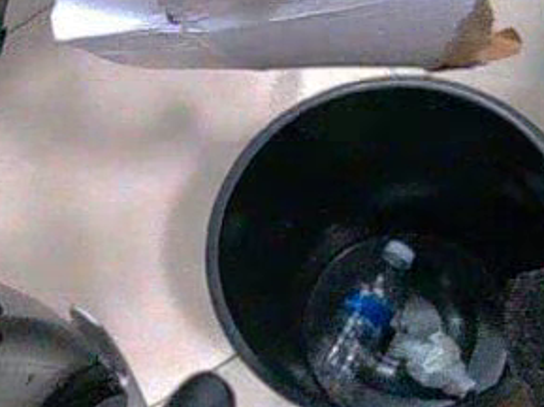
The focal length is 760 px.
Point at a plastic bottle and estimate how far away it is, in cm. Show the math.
Position in the image: (369, 308)
Edge pixels: (342, 307), (386, 330)
Span in pixels = sqrt((386 - 342)^2 + (330 - 307)^2) = 50 px
Actual span ≈ 4.1 cm
Depth = focal length * actual span / span in pixels = 760 * 4.1 / 50 = 62.3 cm
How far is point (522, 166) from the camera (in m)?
0.525
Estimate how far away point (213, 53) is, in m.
0.289
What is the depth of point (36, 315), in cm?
40.9
